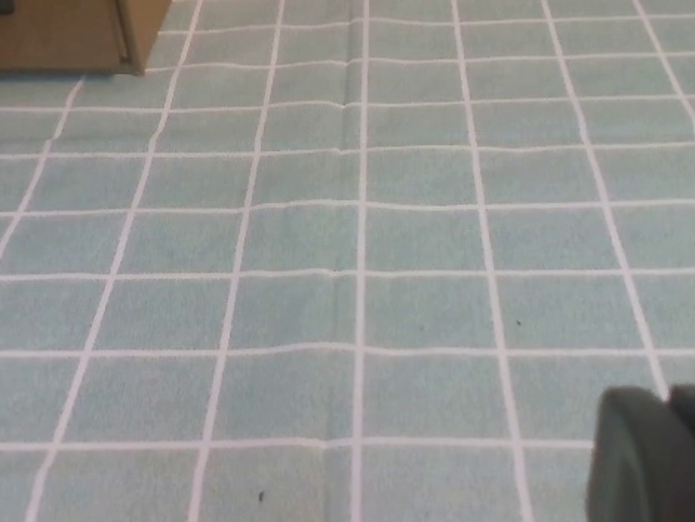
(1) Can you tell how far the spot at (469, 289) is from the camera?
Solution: roughly 32.7 cm
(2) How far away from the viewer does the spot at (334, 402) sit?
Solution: roughly 28.9 cm
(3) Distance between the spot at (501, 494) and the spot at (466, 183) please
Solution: roughly 15.2 cm
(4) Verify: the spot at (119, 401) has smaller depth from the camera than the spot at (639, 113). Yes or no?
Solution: yes
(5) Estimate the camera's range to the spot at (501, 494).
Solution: roughly 26.1 cm
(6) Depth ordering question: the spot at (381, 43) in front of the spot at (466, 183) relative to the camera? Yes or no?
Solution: no
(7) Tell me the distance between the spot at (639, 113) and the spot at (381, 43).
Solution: roughly 13.6 cm
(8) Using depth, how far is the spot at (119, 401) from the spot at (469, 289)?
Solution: roughly 12.9 cm
